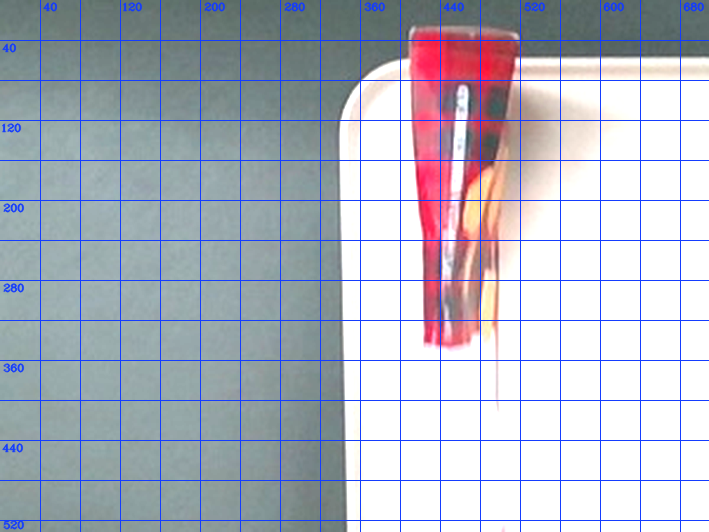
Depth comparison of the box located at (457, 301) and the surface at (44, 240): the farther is the surface at (44, 240).
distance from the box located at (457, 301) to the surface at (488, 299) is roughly 1.9 centimetres
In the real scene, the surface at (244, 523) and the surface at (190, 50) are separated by 23.4 centimetres, point to point.
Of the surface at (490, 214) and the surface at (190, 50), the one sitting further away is the surface at (190, 50).
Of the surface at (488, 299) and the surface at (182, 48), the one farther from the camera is the surface at (182, 48).
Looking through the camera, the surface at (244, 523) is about 45.9 centimetres away.
